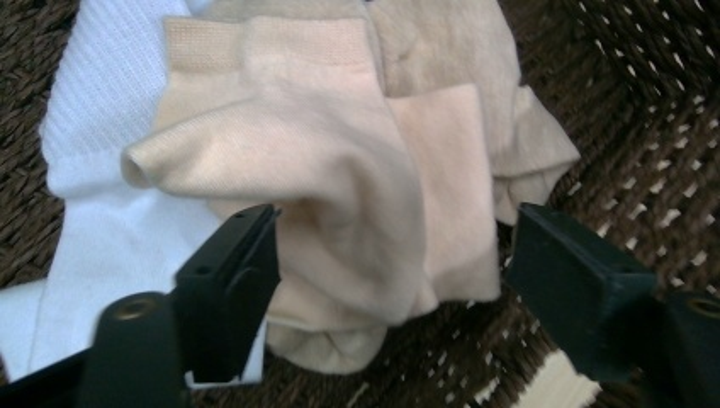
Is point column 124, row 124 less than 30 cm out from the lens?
Yep
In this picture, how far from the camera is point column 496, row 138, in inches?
6.1
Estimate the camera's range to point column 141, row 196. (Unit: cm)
14.3
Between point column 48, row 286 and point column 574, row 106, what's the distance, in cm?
25.2
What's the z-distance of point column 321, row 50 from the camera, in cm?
13.5
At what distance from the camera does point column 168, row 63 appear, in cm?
13.1
